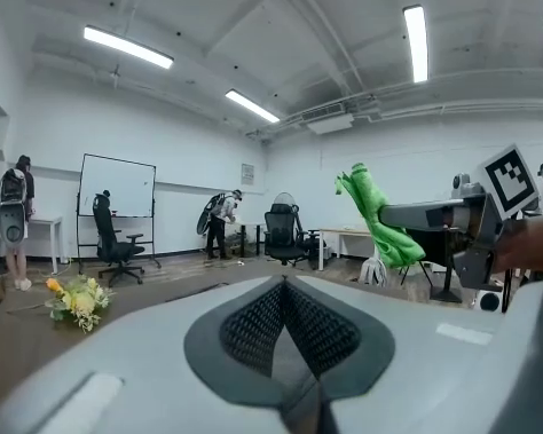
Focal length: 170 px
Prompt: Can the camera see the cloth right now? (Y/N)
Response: Y

